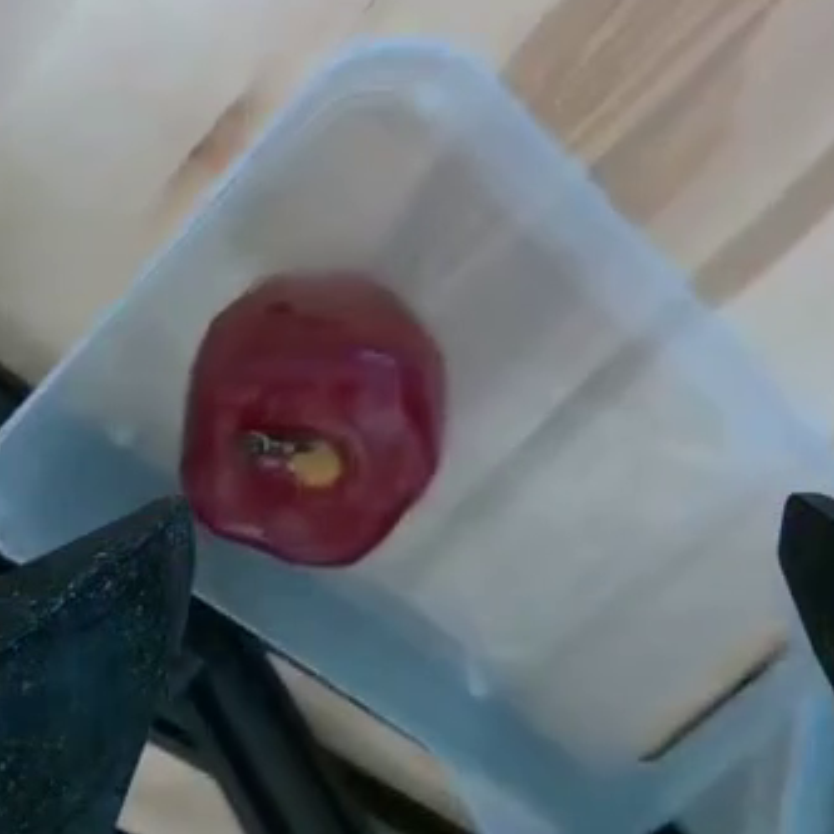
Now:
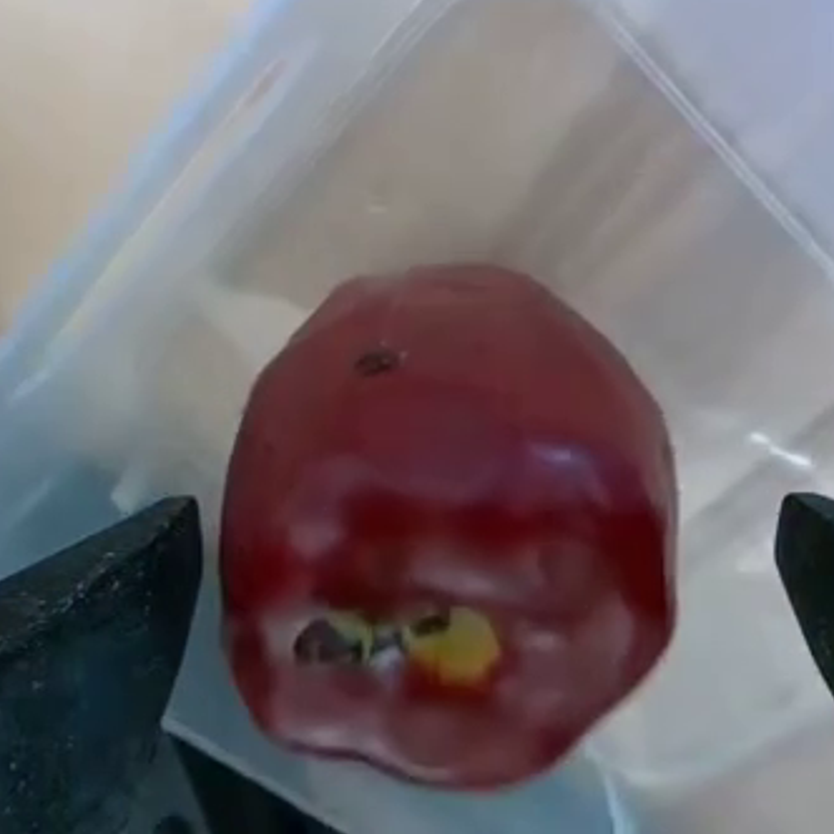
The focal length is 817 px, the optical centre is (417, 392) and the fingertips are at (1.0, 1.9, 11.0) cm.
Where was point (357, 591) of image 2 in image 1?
[265, 423]
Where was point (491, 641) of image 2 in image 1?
[336, 464]
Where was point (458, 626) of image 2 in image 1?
[319, 451]
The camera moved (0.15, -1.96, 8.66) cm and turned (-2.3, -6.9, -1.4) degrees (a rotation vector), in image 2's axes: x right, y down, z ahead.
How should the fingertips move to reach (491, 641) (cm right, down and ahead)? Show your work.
Same point in image 1: (336, 464)
Lens distortion: small
Without the rotation = (336, 464) rotated by (2.3, 6.9, 1.4) degrees = (433, 430)
Parallax in y = 430 - 641 = -211 px
Pixels from centre = 430 - 392 = 38 px
Depth = (focal length · move down - pixels from centre · move ahead) / parallax = (817 · (-1.96) - 38 · 8.66) / (-211) = (-1601.32 - 329.08) / (-211) = -1930.4 / (-211) = 9.1 cm
Right of the camera = (x - centre x) · depth / focal length = (491 - 417) · 9.1 / 817 = 0.8 cm
Down from the camera = (y - centre y) · depth / focal length = (641 - 392) · 9.1 / 817 = 2.8 cm
Offset = (right, down, depth) - fingertips = (0.8, 2.8, 9.1) - (1.0, 1.9, 11.0) = (-0.2, 0.9, -1.9) cm
Would closing now pinch that exact spot? yes
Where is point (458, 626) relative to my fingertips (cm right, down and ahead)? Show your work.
Same point in image 1: (319, 451)
Lens distortion: small
Without the rotation = (319, 451) rotated by (2.3, 6.9, 1.4) degrees = (417, 417)
Parallax in y = 417 - 626 = -209 px
Pixels from centre = 417 - 392 = 25 px
Depth = (focal length · move down - pixels from centre · move ahead) / parallax = (817 · (-1.96) - 25 · 8.66) / (-209) = (-1601.32 - 216.5) / (-209) = -1817.82 / (-209) = 8.7 cm
Right of the camera = (x - centre x) · depth / focal length = (458 - 417) · 8.7 / 817 = 0.4 cm
Down from the camera = (y - centre y) · depth / focal length = (626 - 392) · 8.7 / 817 = 2.5 cm
Offset = (right, down, depth) - fingertips = (0.4, 2.5, 8.7) - (1.0, 1.9, 11.0) = (-0.6, 0.6, -2.3) cm
Would closing now pinch that exact spot? yes
